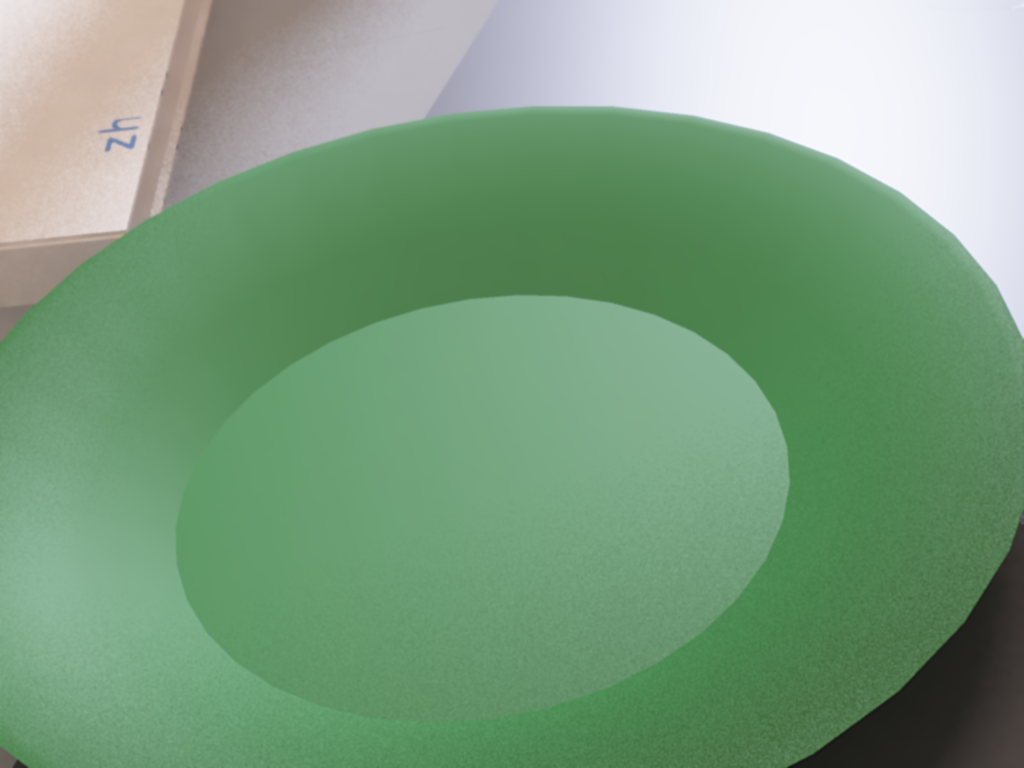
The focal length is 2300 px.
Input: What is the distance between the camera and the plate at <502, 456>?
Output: roughly 383 mm
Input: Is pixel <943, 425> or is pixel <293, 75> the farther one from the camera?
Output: pixel <293, 75>
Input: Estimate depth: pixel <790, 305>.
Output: roughly 394 mm
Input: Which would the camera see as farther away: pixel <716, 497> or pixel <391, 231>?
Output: pixel <391, 231>
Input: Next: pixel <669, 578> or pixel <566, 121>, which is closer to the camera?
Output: pixel <669, 578>
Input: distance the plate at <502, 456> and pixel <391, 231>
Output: roughly 61 mm
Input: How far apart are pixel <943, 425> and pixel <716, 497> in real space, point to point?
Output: roughly 38 mm
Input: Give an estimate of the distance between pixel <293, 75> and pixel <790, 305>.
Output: roughly 148 mm
